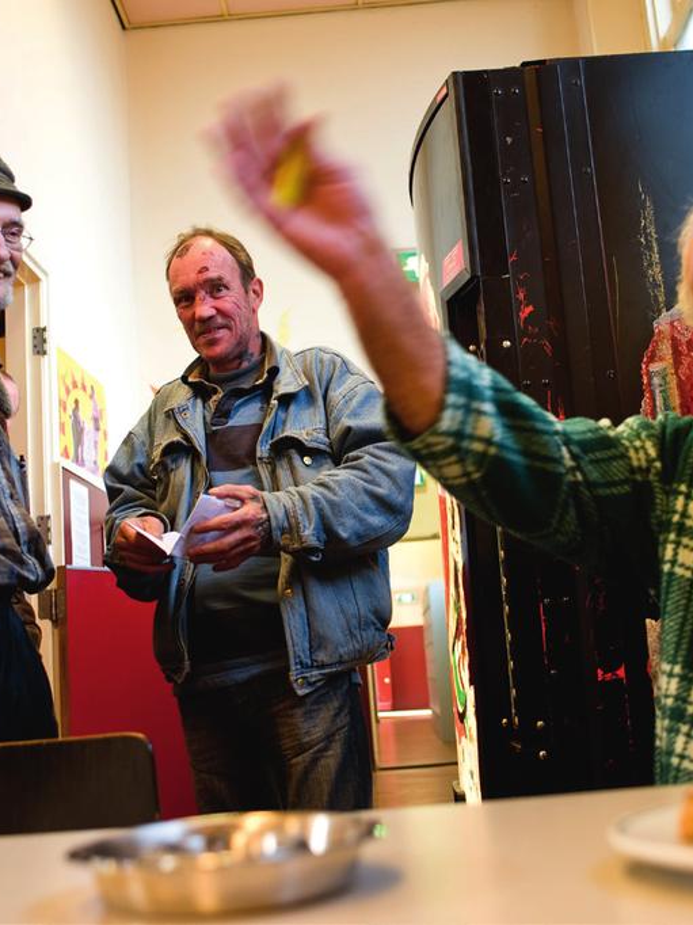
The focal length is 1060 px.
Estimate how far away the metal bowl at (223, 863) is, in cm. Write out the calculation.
Opposite edges: (66, 859), (382, 830)
True span ~ 14.2 cm
Span in pixels = sqrt((382 - 66)**2 + (859 - 830)**2) = 317 px
Distance from the camera = focal length * true span / span in pixels = 1060 * 14.2 / 317 = 47.5 cm
